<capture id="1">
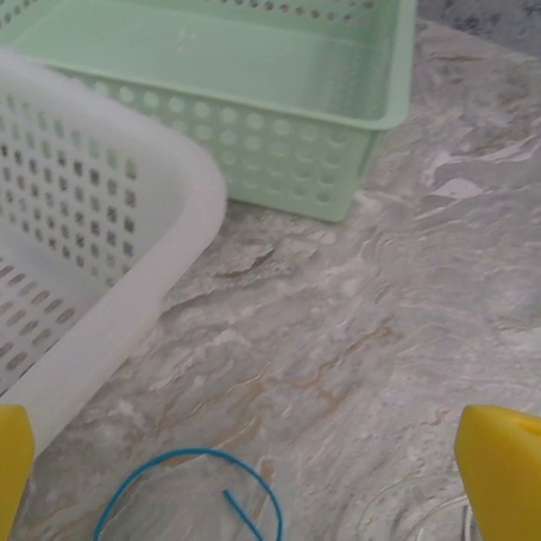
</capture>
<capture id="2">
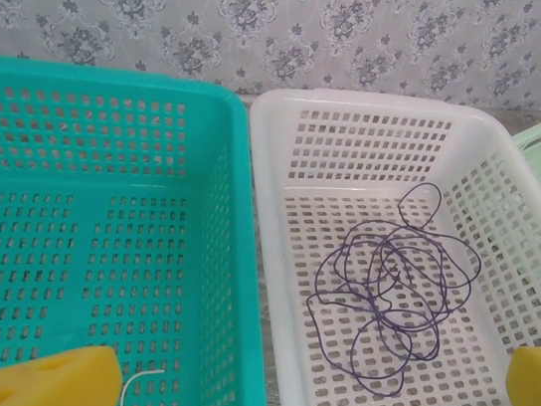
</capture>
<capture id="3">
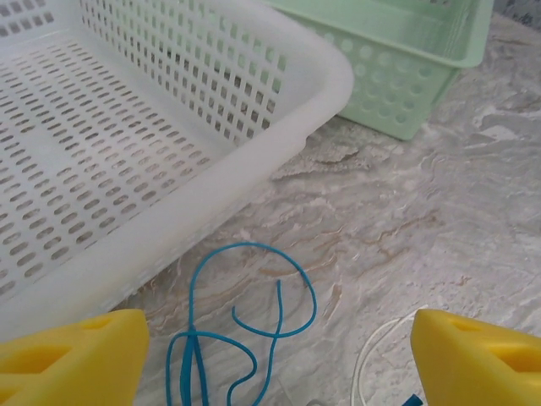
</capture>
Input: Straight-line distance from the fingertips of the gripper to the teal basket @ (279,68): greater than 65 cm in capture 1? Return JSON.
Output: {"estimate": false}
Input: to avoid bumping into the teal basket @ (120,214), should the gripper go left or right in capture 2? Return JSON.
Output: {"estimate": "right"}
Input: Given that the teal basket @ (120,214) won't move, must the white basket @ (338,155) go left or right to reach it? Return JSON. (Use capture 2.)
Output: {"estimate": "left"}
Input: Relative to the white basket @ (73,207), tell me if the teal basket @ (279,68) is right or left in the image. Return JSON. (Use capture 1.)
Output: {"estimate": "right"}
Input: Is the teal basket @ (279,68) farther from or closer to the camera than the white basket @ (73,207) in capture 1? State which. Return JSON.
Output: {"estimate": "farther"}
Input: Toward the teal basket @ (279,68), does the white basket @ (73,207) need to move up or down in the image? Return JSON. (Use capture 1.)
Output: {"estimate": "up"}
